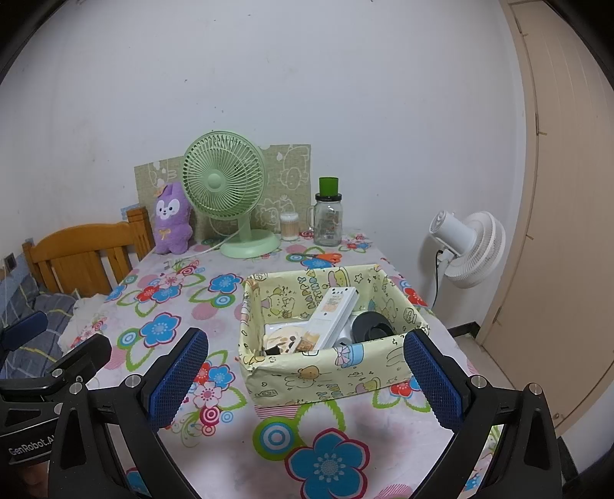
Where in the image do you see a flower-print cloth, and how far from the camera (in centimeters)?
(230,445), 19.1 centimeters

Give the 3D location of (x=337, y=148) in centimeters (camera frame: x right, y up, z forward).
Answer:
(10.0, 35.5, 66.8)

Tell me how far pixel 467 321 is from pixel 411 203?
35.66 inches

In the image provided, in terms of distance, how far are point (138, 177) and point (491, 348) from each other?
6.177 ft

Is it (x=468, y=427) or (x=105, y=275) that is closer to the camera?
(x=468, y=427)

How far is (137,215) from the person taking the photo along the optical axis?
2.064 feet

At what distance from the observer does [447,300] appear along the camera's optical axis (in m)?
1.052

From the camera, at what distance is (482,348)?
107.2cm

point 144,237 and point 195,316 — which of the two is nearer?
point 195,316

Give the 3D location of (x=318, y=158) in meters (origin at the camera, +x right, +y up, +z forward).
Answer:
(0.041, 0.323, 0.678)

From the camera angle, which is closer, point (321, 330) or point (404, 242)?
point (321, 330)

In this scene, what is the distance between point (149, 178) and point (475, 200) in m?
1.251

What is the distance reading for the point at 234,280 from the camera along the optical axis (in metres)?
0.503

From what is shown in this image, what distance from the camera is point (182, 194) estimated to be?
0.622m

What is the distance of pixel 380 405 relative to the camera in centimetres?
23.6

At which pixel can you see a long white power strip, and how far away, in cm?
(334,311), 29.7 cm

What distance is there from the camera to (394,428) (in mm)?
205

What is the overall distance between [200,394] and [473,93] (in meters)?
1.217

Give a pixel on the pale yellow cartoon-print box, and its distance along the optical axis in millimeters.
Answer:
(330, 374), 207 millimeters

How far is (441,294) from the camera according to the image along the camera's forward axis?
1.028 meters
